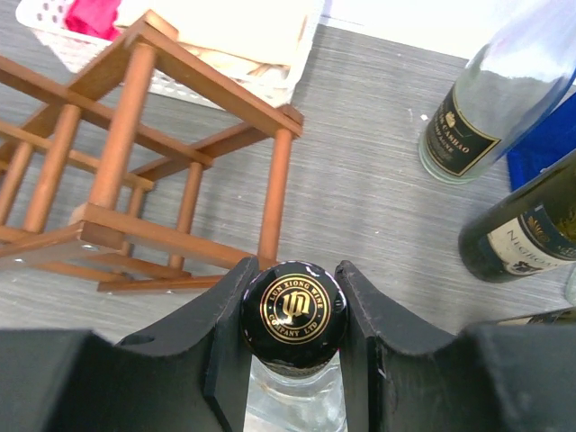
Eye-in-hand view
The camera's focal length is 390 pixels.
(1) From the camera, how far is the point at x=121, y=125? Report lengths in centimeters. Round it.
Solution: Approx. 20 centimeters
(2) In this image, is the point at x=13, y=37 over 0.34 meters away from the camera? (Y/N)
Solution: Y
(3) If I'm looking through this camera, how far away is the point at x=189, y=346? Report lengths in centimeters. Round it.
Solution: Approx. 7 centimeters
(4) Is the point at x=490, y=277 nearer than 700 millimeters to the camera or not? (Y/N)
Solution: Y
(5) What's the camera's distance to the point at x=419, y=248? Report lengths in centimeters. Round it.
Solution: Approx. 42 centimeters
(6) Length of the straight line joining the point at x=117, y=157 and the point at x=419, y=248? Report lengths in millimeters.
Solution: Approx. 324 millimeters
